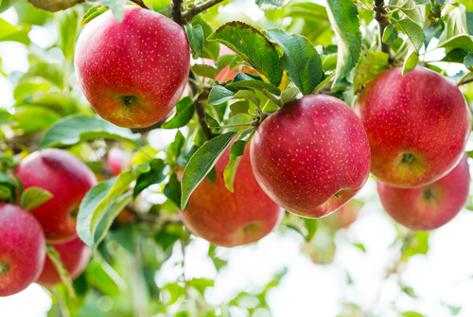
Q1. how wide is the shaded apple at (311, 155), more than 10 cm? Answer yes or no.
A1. No.

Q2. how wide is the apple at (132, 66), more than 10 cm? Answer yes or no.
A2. No.

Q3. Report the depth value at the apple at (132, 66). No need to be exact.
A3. Roughly 50 cm.

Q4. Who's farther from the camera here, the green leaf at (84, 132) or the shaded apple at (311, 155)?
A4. That would be the green leaf.

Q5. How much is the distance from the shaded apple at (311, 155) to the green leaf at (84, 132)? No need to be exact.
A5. roughly 23 cm

